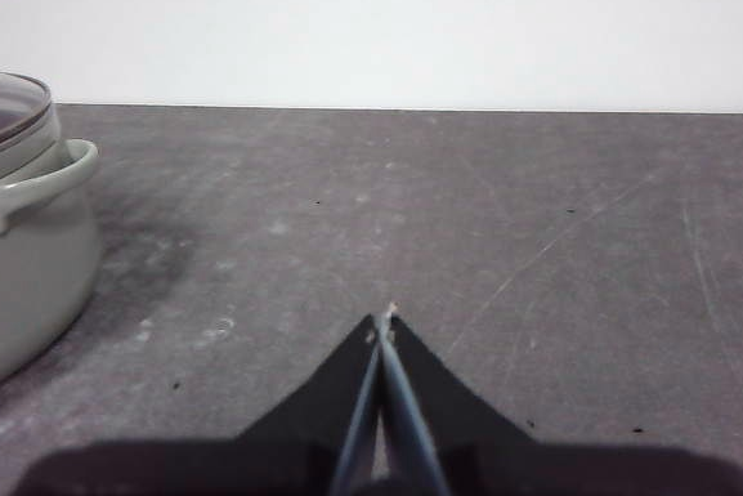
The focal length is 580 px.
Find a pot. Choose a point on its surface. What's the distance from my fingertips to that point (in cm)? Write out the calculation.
Where the fingertips would meet: pixel (380, 329), depth: about 13.4 cm
Pot: pixel (31, 250), depth: about 31.2 cm
Forward = object depth - fingertip depth = 31.2 - 13.4 = 17.8 cm
Right of the fingertips: about -18.7 cm
Down from the fingertips: about -0.8 cm
Straight-line distance = sqrt(forward^2 + right^2 + down^2) = sqrt(17.8^2 + (-18.7)^2 + (-0.8)^2) = 25.8 cm
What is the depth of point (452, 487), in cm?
6.8
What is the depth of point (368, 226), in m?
0.493
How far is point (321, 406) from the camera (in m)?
0.087
